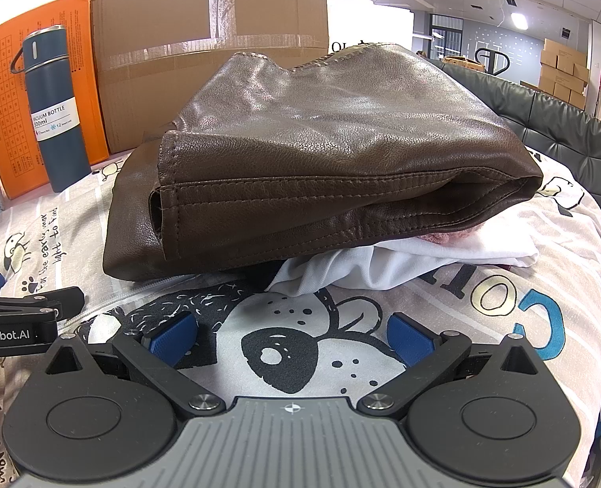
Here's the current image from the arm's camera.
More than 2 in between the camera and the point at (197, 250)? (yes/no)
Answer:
Yes.
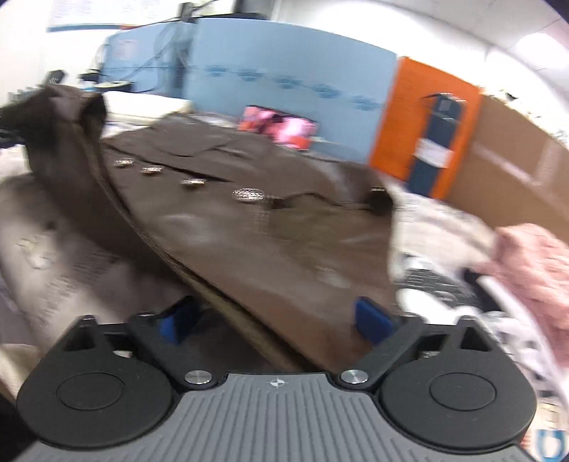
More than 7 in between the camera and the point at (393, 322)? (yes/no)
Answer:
No.
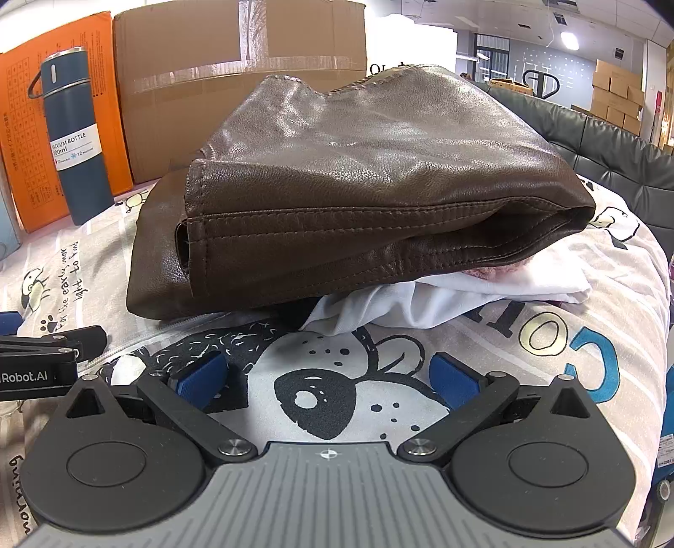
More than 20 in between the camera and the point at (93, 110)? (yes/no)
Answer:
No.
